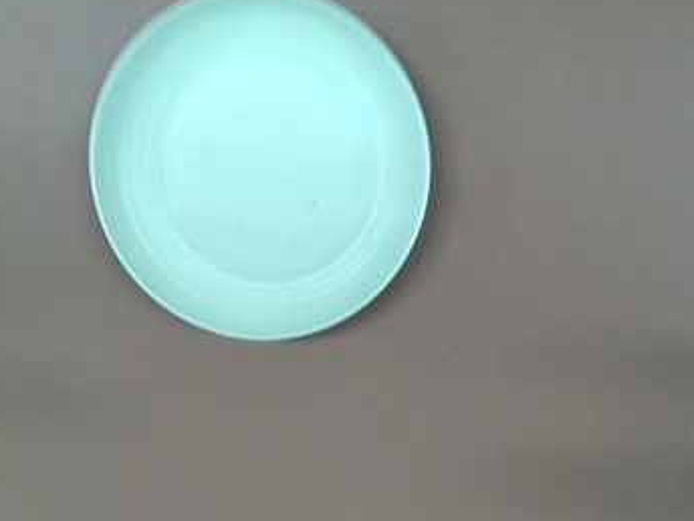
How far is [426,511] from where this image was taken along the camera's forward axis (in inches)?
21.91

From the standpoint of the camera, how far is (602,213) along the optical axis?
0.517 meters

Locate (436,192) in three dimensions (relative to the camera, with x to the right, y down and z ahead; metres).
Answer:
(0.060, -0.044, 0.528)

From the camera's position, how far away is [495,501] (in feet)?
1.802

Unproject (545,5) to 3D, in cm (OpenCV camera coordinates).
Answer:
(12.5, -16.0, 50.5)

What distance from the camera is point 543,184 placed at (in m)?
0.519

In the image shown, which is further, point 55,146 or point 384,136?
point 55,146

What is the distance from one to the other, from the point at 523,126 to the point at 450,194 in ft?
0.209

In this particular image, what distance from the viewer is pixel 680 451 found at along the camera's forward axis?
0.529 m

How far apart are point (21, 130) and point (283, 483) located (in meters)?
0.315

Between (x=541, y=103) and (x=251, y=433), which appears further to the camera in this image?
(x=251, y=433)

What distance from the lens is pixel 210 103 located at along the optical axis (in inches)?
21.03

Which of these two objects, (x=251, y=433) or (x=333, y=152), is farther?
(x=251, y=433)

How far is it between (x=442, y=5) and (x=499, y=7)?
0.117 ft

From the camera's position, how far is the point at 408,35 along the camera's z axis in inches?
20.39

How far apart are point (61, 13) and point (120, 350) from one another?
23.6 centimetres

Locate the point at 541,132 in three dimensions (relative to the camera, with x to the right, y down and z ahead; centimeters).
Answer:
(12.6, -8.2, 51.5)

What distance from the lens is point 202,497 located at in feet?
1.893

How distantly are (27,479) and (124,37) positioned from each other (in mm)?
339

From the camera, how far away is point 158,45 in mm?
522

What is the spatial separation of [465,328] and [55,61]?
33.6 centimetres
